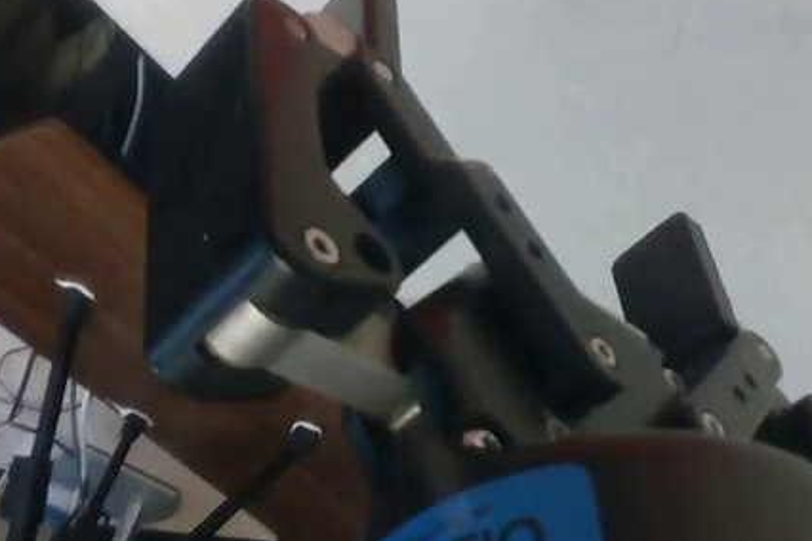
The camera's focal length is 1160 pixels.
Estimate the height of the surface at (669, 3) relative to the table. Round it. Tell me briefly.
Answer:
Its height is 0 cm.
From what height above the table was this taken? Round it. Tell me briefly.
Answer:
The camera is at 38 cm.
